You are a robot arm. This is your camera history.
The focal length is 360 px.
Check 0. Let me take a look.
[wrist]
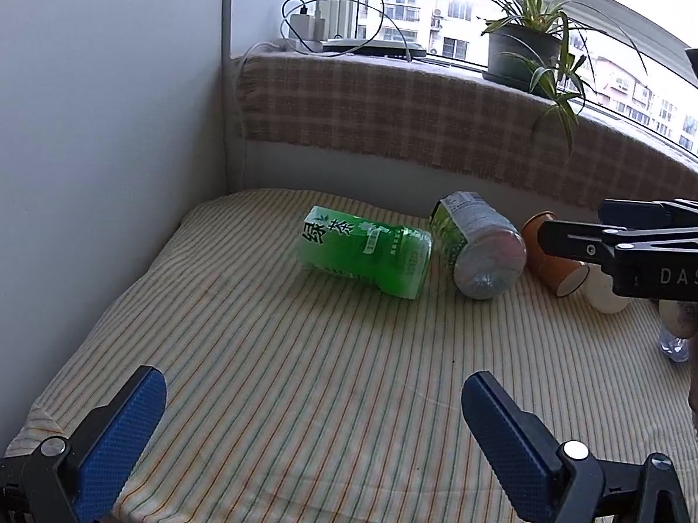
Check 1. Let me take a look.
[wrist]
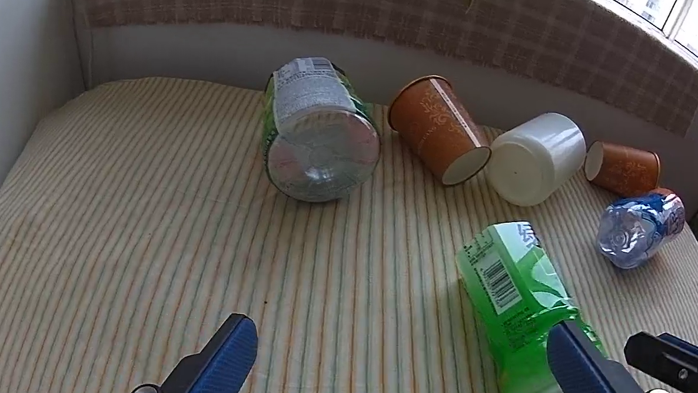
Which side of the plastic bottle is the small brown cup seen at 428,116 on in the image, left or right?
left
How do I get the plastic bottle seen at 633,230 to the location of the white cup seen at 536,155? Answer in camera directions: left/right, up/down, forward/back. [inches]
3.8 inches to the left; 2.5 inches up; 0.3 inches forward
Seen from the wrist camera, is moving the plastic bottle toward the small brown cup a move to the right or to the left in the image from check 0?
right
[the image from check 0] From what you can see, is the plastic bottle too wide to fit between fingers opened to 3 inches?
no
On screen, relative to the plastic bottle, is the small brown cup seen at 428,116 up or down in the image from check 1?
up
